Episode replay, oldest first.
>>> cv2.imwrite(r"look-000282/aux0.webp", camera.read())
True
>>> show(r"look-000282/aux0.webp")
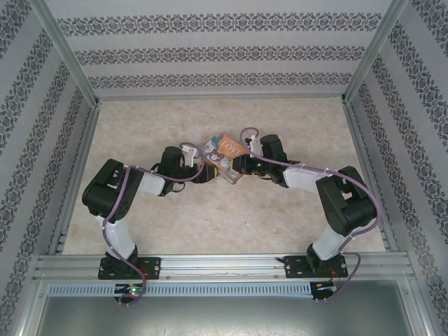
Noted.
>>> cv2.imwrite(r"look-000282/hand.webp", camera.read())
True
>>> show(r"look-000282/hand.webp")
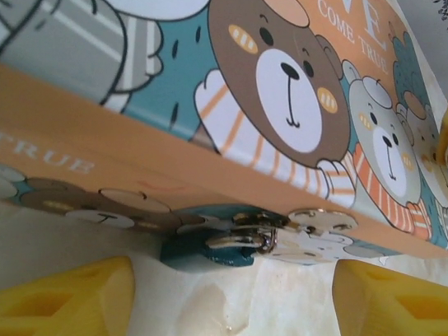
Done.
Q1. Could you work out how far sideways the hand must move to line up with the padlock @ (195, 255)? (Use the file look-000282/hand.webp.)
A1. 0.012 m left

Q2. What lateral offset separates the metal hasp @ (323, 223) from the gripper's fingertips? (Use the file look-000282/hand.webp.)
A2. 0.025 m right

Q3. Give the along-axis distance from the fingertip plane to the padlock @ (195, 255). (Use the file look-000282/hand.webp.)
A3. 0.010 m

